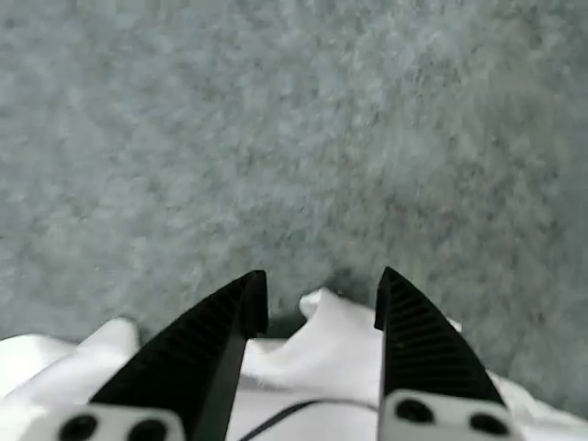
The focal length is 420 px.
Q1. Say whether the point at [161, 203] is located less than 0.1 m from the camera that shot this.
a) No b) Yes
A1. a

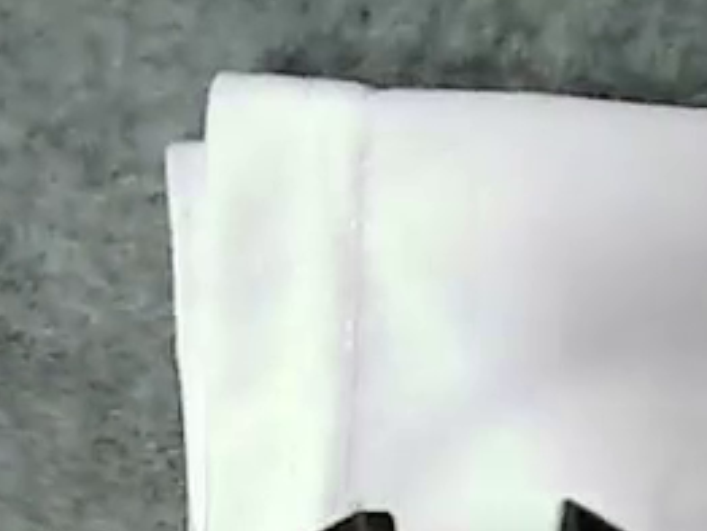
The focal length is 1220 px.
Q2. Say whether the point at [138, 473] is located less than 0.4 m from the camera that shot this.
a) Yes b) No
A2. a

